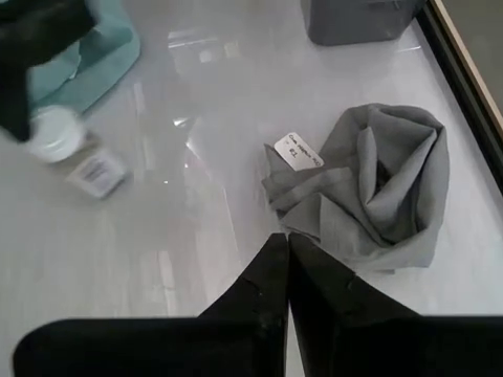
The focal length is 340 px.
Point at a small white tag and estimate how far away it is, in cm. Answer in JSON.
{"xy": [301, 157], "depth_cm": 36.3}
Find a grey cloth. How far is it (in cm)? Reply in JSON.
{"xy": [362, 203], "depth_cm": 29.1}
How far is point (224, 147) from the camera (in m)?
0.382
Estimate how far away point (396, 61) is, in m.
0.420
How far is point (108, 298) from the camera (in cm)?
32.8
